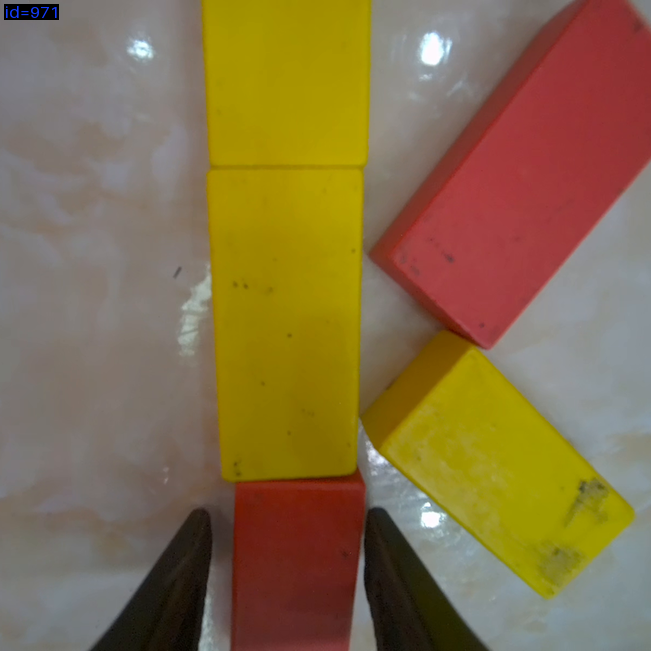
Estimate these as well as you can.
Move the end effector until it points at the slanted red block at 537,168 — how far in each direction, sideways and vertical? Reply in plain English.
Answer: 4.8 centimeters right and 8.0 centimeters up to line up with the slanted red block at 537,168.
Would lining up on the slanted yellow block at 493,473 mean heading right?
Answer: yes
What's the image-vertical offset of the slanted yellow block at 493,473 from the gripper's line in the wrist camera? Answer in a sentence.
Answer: Moving 2.0 centimeters up aligns it.
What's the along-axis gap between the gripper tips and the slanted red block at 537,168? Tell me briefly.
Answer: 1.4 centimeters ahead.
